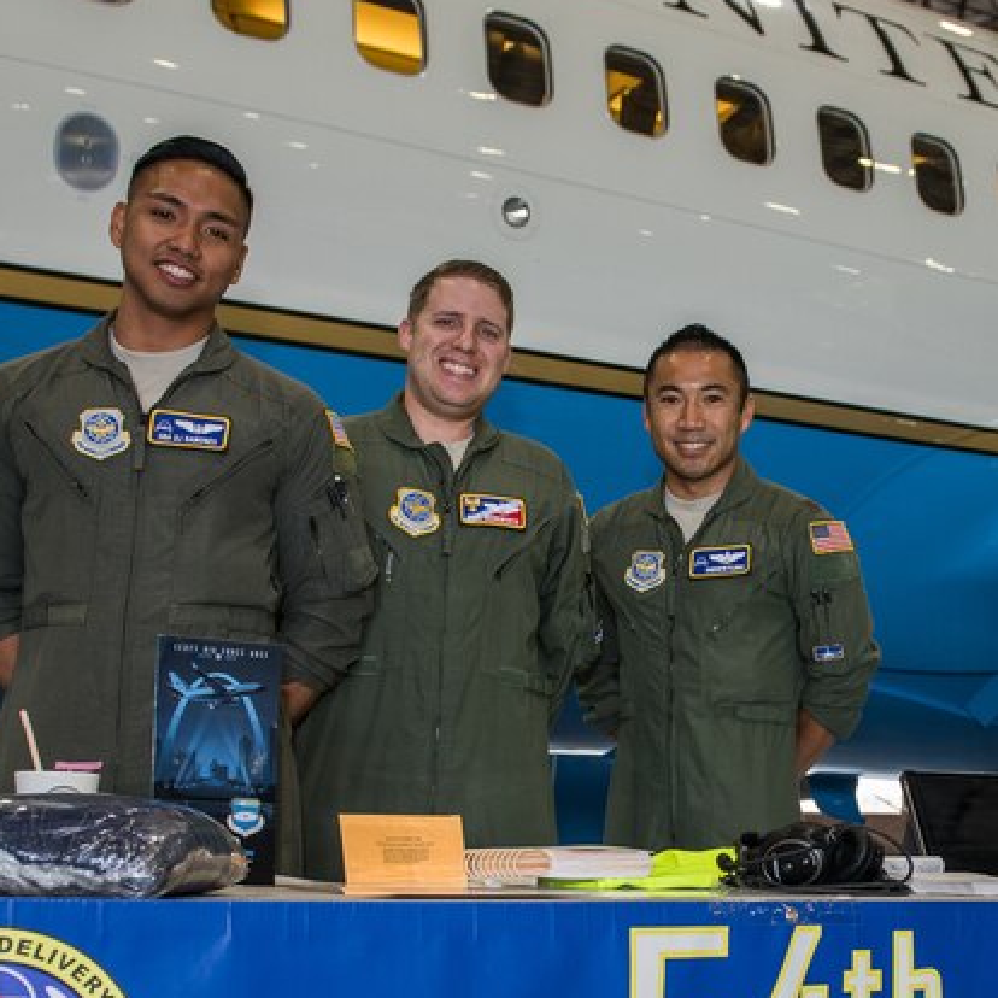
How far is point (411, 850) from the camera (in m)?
1.753
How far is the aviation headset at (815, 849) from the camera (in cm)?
193.7
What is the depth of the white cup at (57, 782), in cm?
166.3
